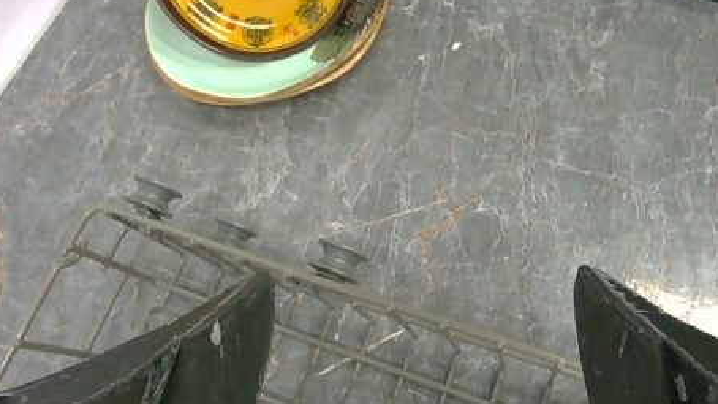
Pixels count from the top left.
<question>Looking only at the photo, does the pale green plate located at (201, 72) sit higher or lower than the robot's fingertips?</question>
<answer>higher</answer>
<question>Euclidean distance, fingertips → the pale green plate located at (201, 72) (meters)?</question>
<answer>0.366 meters</answer>
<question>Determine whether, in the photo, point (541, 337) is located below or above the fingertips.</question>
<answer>below</answer>
